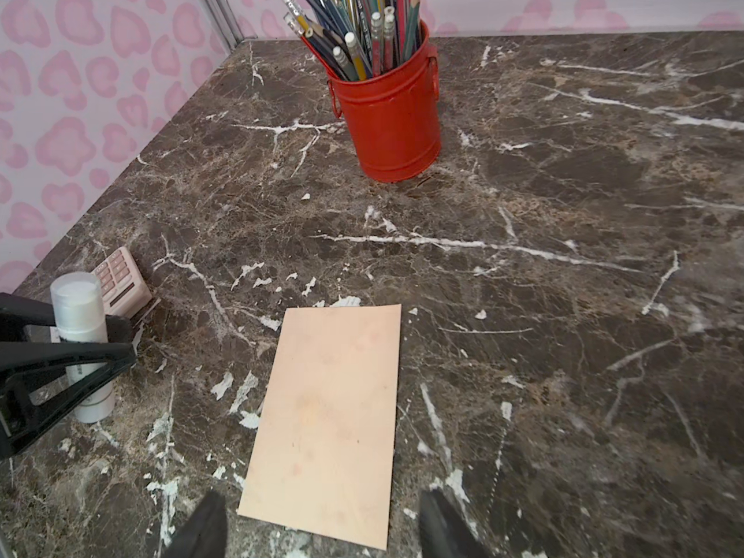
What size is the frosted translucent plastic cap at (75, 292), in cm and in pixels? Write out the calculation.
Actual span ≈ 3.4 cm
Edges: (73, 272), (80, 331)
Span in pixels = √((80 - 73)² + (331 - 272)²) = 59 px
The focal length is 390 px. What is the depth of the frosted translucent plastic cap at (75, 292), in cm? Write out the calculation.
Depth = focal length × actual span / span in pixels = 390 × 3.4 / 59 = 22.5 cm
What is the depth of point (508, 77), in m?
0.438
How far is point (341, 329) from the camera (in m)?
0.337
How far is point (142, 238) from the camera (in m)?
0.519
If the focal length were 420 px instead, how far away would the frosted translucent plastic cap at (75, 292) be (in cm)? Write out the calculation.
Depth = focal length × actual span / span in pixels = 420 × 3.4 / 59 = 24.2 cm
